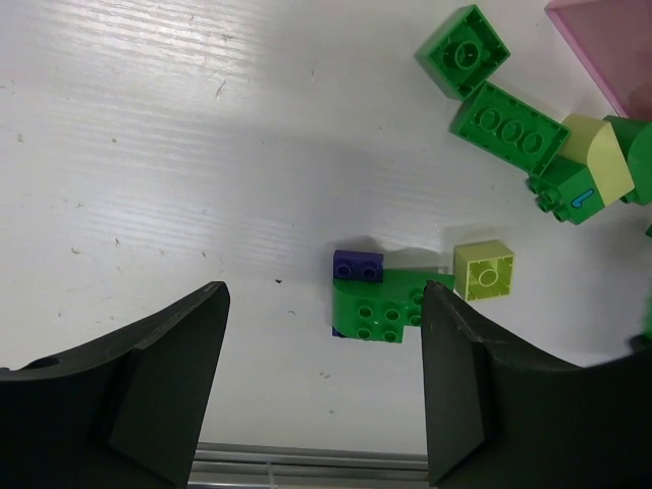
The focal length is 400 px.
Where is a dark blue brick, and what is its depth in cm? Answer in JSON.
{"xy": [357, 267], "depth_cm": 25.2}
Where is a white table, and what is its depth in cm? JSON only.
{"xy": [153, 153], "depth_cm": 22.2}
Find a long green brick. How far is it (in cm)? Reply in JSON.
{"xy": [508, 127], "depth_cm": 23.1}
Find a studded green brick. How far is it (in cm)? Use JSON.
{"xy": [379, 311], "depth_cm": 24.0}
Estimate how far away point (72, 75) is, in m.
0.201
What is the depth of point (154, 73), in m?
0.205
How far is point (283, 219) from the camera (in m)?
0.247
